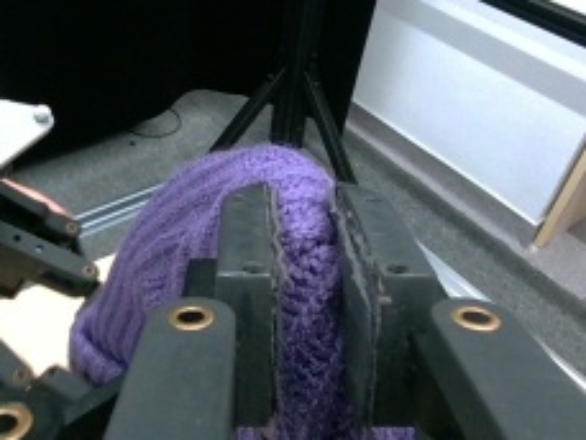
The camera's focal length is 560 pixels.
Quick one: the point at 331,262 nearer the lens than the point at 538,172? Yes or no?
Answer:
yes
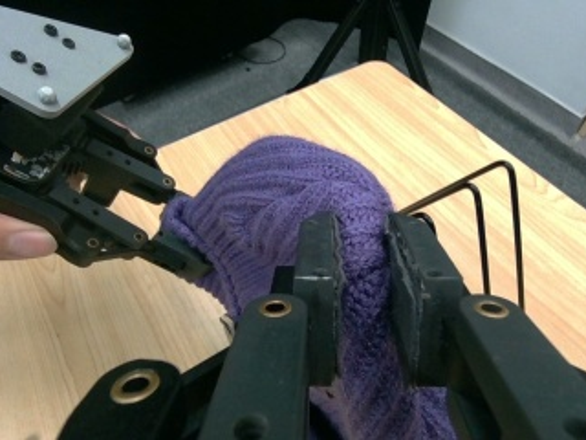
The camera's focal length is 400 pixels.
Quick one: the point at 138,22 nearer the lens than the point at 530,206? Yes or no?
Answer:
no
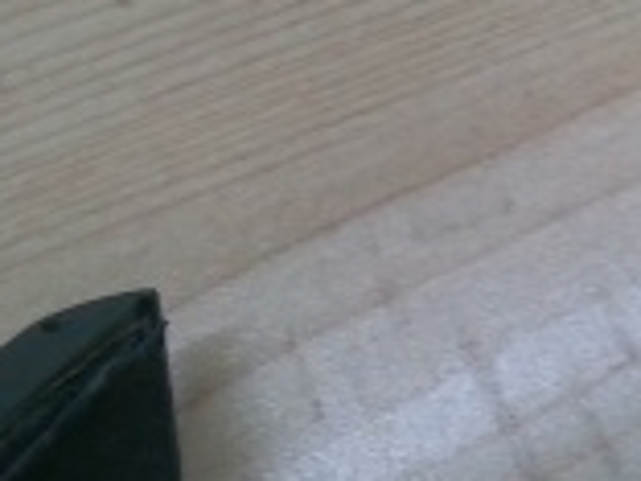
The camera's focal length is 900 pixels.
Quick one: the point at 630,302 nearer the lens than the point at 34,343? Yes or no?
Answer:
no
